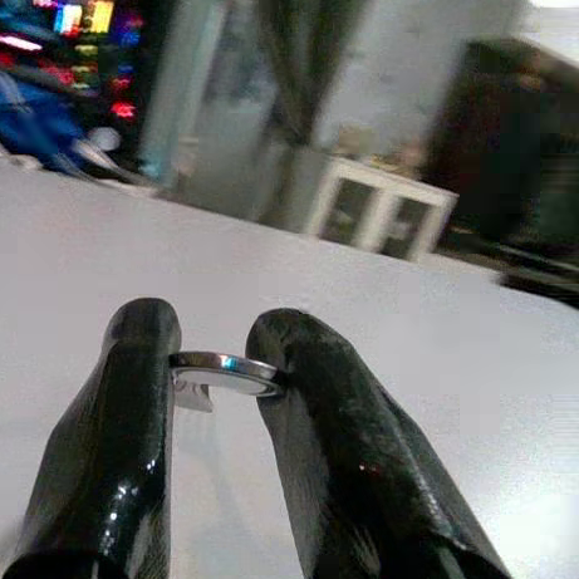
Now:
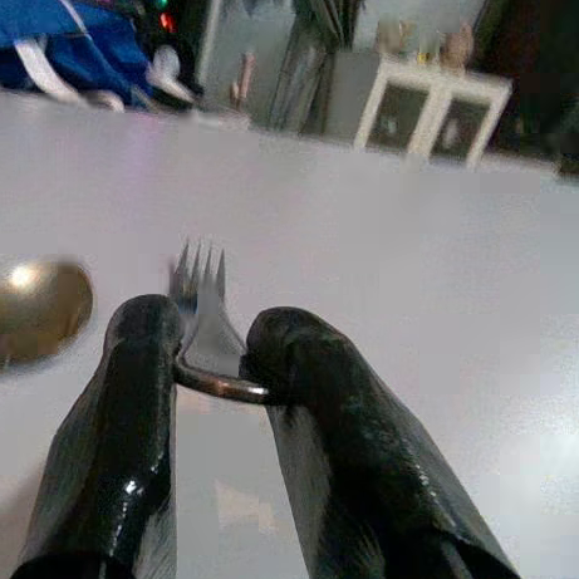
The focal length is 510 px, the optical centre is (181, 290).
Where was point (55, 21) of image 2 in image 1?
out of view
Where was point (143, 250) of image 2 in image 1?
out of view
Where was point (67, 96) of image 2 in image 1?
out of view
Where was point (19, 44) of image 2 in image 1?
out of view
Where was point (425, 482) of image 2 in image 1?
on the gripper
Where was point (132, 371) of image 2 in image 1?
on the gripper
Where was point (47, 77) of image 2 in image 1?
out of view
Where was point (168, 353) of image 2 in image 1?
on the gripper
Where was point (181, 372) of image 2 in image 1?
on the gripper
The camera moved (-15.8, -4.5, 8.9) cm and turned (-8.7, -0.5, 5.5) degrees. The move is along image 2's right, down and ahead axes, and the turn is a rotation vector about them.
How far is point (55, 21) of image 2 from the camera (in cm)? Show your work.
Same point in image 1: out of view, so can't triangulate
Depth by eye ~ 66.5 cm
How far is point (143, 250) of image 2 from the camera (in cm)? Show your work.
Same point in image 1: out of view, so can't triangulate
Depth by eye ~ 26.1 cm
